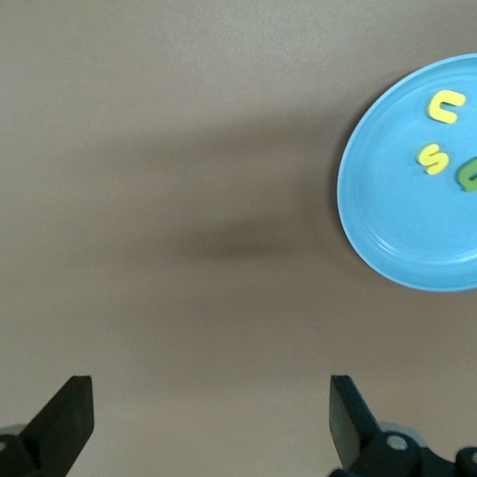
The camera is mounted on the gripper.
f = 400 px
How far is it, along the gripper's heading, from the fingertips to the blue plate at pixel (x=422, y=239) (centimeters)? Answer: about 19.5 cm
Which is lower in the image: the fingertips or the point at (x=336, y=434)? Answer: the point at (x=336, y=434)
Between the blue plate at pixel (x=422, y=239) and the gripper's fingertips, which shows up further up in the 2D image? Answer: the blue plate at pixel (x=422, y=239)
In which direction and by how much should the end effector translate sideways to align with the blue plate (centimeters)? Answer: right 17.3 cm
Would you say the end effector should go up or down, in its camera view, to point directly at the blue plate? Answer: up
